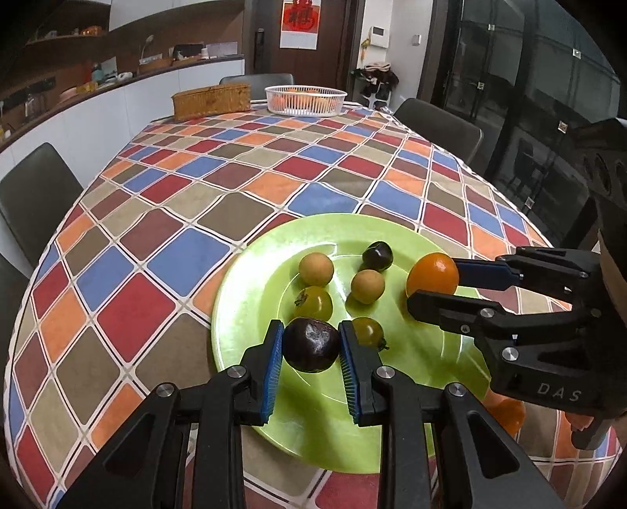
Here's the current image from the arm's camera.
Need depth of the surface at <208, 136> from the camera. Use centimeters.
about 45.8 cm

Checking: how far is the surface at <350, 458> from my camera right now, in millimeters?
about 99 mm

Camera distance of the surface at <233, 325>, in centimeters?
about 15.1 cm

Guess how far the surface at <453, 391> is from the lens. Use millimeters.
about 62 mm

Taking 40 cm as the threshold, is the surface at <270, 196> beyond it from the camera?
no

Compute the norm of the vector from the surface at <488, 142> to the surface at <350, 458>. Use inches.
about 67.1 in

